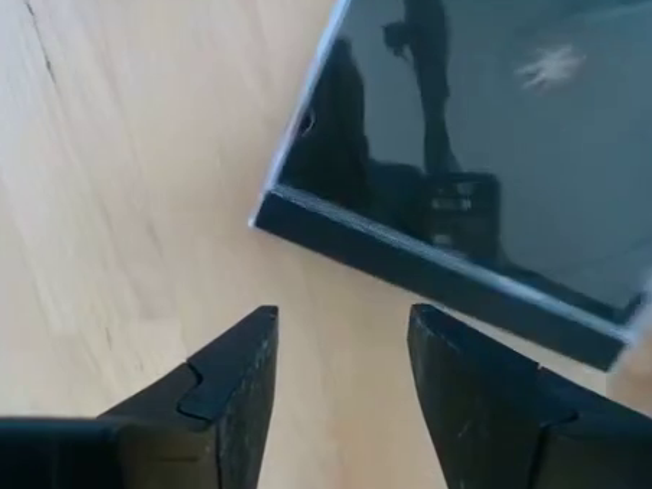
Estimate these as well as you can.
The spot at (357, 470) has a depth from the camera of 18 cm.
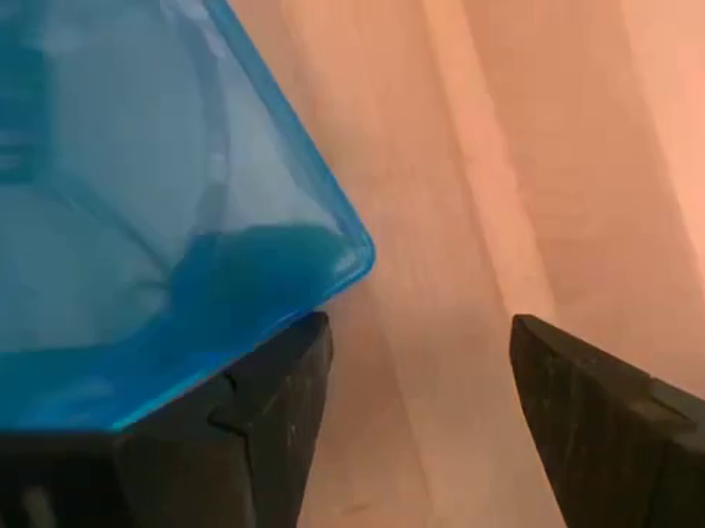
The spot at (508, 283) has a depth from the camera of 11 cm.
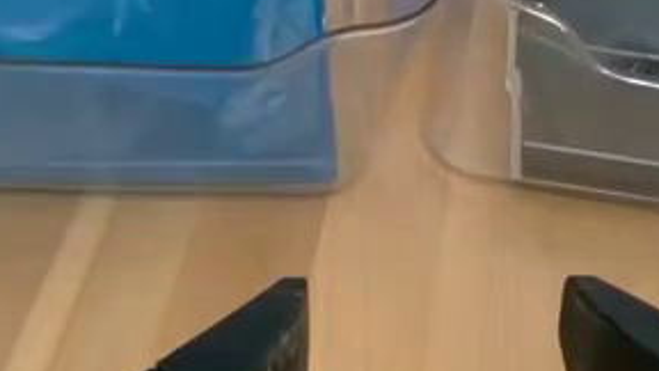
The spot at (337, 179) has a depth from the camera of 31 cm.
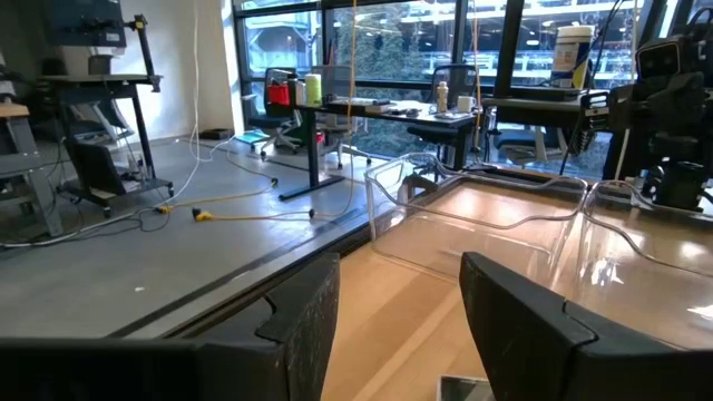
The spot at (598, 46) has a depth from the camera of 122 cm.
